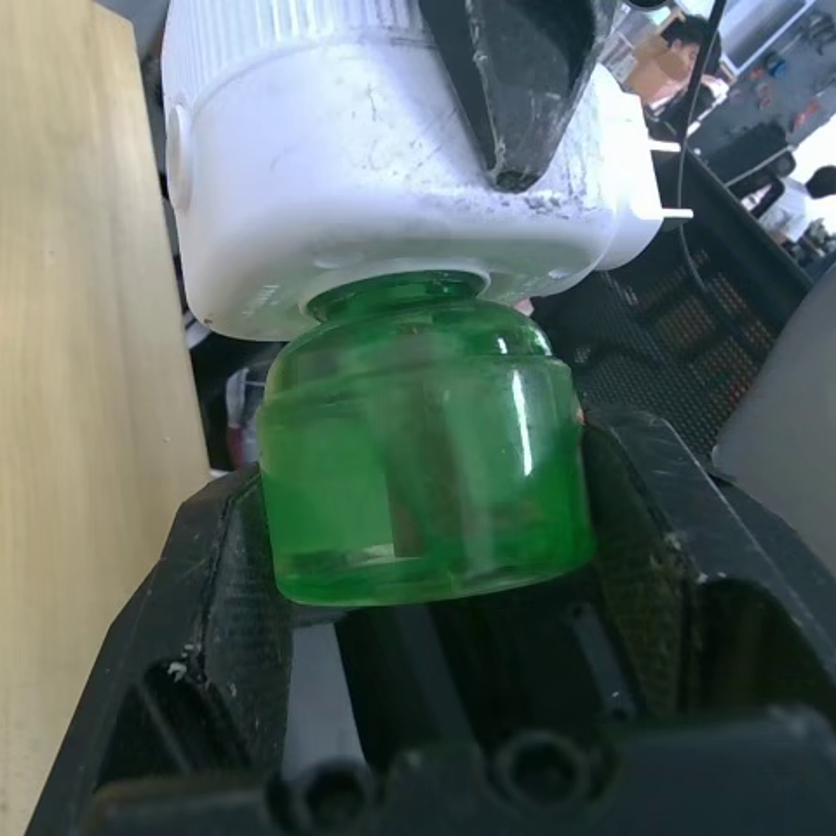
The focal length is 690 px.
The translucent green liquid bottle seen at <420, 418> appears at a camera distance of 8cm.
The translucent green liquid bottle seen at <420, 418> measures 4cm across.
